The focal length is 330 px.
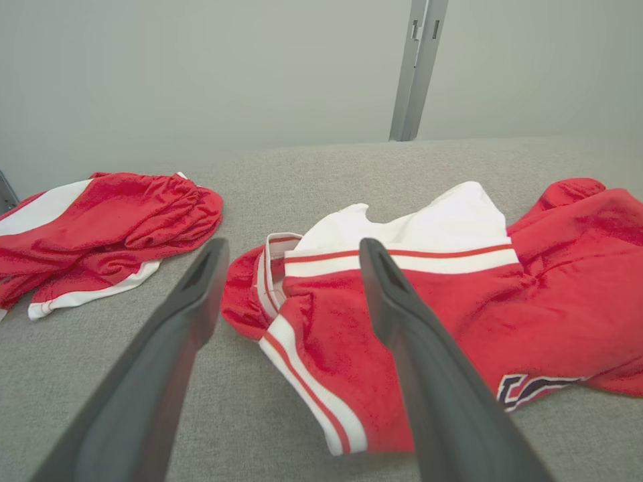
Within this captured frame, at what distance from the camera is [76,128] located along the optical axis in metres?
0.657

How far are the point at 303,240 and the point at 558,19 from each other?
2.810 feet

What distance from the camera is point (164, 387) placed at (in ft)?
0.204

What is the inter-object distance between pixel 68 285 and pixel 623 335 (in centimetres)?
40.6

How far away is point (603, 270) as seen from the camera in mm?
260

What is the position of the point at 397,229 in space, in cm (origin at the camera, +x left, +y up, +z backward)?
(-5.1, 0.8, -22.8)

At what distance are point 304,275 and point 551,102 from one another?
933 mm

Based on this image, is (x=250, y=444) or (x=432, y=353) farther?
(x=250, y=444)

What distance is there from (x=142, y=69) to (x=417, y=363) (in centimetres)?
76.7

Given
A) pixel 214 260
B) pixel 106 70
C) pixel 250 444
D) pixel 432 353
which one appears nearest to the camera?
pixel 432 353

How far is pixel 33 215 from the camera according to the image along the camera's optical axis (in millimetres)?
266

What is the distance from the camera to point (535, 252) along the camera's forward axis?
0.850ft

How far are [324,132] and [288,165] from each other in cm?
38.6

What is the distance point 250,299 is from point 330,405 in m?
0.101

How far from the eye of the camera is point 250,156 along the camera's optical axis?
0.458 meters

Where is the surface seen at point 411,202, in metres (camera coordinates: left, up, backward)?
(-0.097, 0.042, -0.367)

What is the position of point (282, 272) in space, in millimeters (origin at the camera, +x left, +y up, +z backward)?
(26, -21, -218)

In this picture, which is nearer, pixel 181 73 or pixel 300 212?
pixel 300 212

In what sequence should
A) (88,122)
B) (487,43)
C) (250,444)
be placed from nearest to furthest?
(250,444)
(88,122)
(487,43)

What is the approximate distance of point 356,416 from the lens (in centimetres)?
14.7

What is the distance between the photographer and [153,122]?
0.684 m

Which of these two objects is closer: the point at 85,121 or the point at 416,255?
the point at 416,255

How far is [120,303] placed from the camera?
250mm
